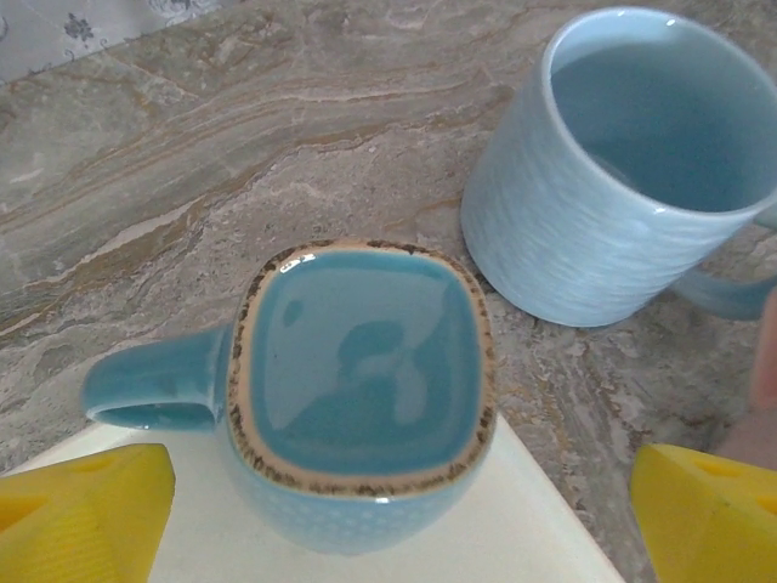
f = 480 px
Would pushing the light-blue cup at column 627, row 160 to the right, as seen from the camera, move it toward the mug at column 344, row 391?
no

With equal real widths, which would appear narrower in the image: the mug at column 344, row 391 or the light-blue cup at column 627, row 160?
the light-blue cup

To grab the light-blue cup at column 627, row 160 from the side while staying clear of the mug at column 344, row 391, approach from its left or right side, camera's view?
right

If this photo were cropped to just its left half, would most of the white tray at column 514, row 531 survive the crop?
no

